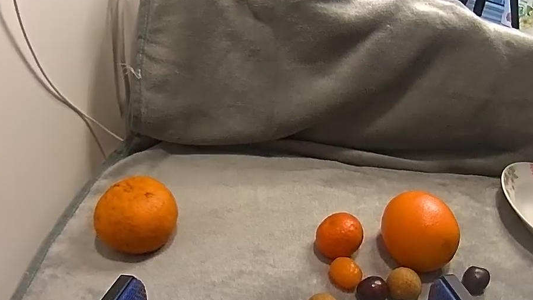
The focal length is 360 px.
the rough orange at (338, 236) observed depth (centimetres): 28.9
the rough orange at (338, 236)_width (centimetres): 4.0
